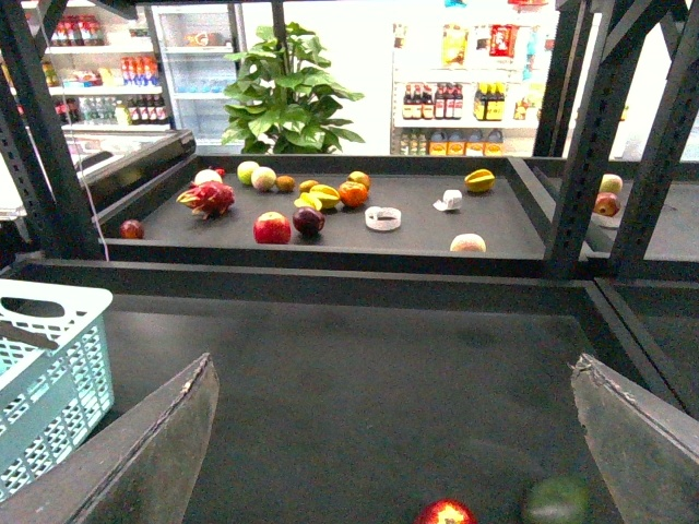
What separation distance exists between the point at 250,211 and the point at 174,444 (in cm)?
126.4

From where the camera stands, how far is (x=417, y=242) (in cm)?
110.1

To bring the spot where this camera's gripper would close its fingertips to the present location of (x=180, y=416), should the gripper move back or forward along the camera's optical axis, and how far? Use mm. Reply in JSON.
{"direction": "back", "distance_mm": 21}

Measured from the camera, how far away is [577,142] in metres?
0.715

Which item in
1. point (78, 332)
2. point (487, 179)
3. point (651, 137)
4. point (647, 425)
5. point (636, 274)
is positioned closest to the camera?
point (647, 425)

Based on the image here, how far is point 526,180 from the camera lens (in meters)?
1.313

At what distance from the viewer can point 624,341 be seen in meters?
0.697

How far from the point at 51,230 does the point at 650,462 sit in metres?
1.104

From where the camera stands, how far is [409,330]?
2.639 ft

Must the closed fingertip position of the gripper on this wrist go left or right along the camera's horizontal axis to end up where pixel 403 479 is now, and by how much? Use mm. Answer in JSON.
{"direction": "right", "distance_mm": 61}

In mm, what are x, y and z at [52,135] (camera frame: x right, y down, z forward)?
(-585, -259, 848)

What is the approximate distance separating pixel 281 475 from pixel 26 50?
33.42 inches

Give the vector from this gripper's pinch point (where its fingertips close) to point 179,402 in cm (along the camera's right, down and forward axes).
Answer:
(-4.0, 0.3, -2.0)

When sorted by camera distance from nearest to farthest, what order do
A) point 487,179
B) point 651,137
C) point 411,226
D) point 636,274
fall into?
point 651,137 → point 636,274 → point 411,226 → point 487,179

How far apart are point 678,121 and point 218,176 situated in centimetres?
121.4

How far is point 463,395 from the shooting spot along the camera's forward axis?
66.7cm

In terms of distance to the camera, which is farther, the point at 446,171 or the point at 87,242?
the point at 446,171

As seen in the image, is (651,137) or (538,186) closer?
(651,137)

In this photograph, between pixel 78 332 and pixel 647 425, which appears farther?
pixel 78 332

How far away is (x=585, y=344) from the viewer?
0.751m

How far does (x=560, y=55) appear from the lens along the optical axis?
1641mm

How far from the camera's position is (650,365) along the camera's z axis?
25.93 inches

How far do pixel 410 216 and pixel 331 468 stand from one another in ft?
2.658

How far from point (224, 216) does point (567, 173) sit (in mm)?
908

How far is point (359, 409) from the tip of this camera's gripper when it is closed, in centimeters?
58.3

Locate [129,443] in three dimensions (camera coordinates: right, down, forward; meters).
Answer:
(-0.036, 0.029, 0.070)

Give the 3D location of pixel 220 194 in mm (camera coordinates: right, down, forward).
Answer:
(-381, -213, 1274)
